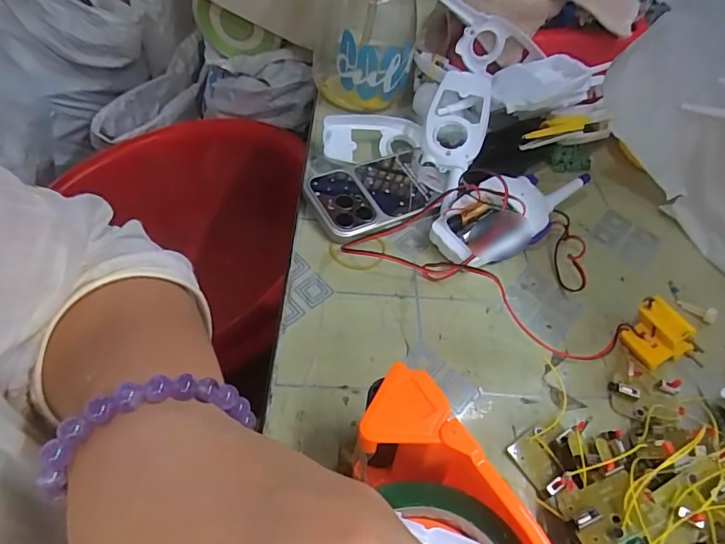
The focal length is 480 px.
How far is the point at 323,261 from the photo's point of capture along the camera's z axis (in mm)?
390

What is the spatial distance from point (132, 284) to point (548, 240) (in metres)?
0.337

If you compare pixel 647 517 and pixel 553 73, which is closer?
pixel 647 517

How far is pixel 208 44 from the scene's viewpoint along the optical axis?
74.9 cm

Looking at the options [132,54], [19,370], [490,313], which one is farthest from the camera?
[132,54]

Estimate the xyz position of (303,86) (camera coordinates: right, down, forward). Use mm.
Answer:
(-83, -262, 679)

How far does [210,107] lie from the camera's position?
0.781 meters

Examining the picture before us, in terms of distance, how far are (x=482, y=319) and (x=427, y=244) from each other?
0.276 ft

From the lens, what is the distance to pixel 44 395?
0.786 ft

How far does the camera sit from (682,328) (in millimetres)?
314

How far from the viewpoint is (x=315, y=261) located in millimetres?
389

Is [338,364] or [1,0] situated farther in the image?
[1,0]

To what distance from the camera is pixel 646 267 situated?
1.353 ft

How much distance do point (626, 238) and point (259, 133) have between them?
0.507 m

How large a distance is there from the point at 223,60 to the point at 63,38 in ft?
1.444

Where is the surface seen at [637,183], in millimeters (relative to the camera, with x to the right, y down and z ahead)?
(286, -92, 494)

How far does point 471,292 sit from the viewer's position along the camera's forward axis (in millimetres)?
381

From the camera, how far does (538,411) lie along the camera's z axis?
1.029ft

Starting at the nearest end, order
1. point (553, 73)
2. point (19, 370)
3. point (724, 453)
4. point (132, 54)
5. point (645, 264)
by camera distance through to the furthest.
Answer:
point (19, 370) < point (724, 453) < point (645, 264) < point (553, 73) < point (132, 54)

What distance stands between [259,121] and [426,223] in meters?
0.409

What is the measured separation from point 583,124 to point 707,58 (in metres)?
0.110

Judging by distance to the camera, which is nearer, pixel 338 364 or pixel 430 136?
pixel 338 364

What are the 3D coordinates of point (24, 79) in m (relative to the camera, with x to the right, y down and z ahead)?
(-0.703, -0.401, 1.013)
